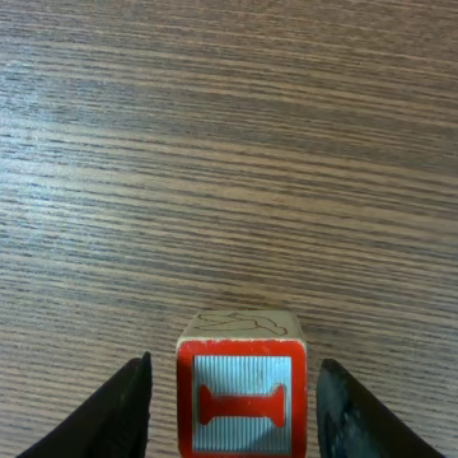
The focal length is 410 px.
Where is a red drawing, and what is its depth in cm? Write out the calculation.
Position in the image: (216, 406)
Endpoints: (199, 406), (284, 406)
Span in the image = 284 - 199 = 85 px
Physical span ≈ 1.8 cm
Distance from the camera = focal length × physical span / span in the image = 410 × 1.8 / 85 = 8.7 cm
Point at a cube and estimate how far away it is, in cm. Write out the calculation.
Position in the image: (242, 347)
Endpoints: (177, 384), (305, 384)
Span in the image = 305 - 177 = 128 px
Physical span ≈ 2.6 cm
Distance from the camera = focal length × physical span / span in the image = 410 × 2.6 / 128 = 8.3 cm
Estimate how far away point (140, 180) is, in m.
0.124
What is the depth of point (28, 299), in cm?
12.8
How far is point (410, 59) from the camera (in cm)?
11.8
